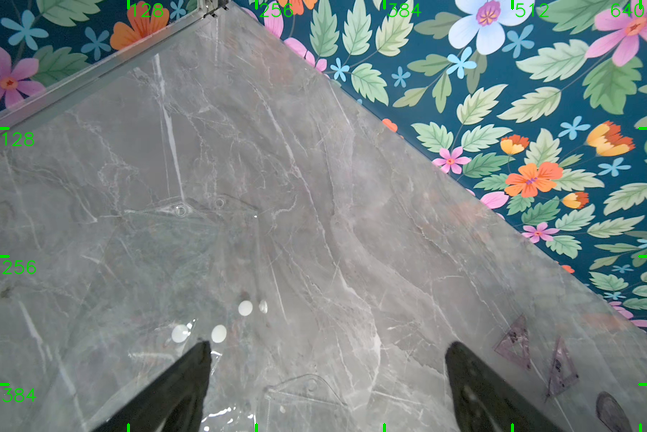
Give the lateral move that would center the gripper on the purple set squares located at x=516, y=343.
Roughly 0.279 m right for the purple set squares located at x=516, y=343.
